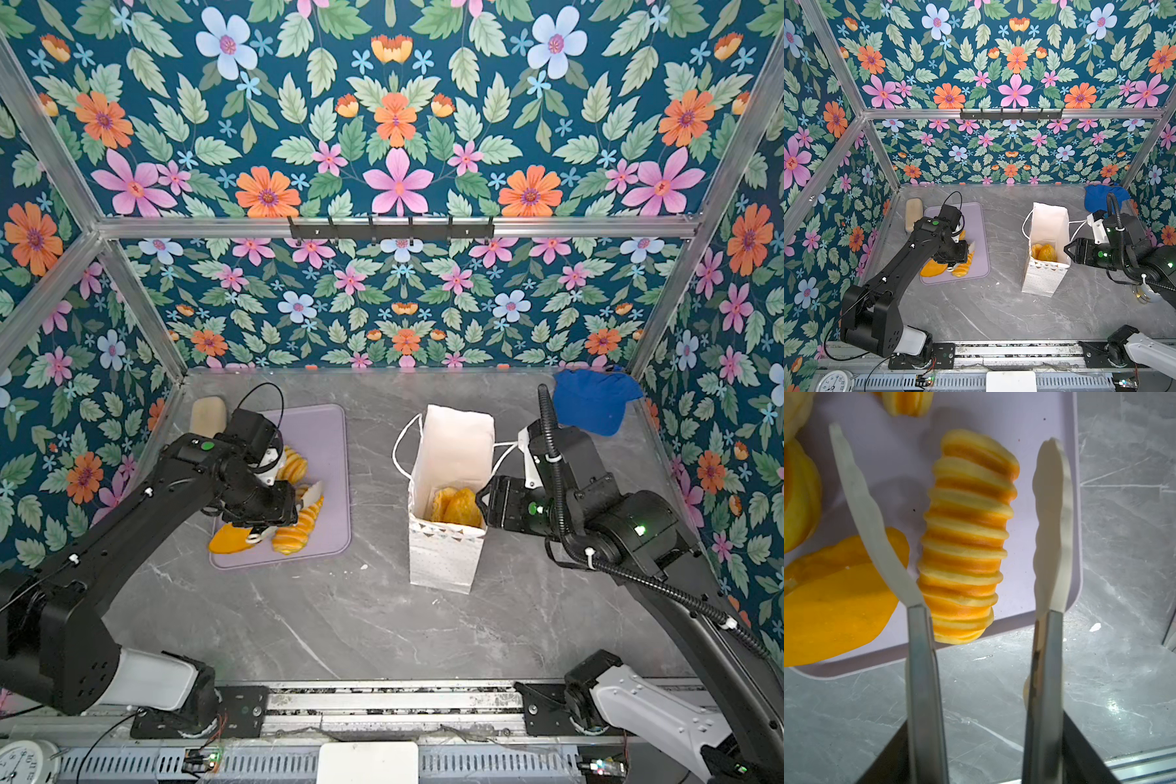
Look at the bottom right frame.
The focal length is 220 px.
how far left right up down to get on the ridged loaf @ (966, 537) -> Left 0.5 inches, up 2.0 inches
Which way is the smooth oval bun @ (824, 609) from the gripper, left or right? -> Left
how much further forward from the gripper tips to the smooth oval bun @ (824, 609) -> 2.2 inches
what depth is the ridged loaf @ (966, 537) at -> 5.9 inches
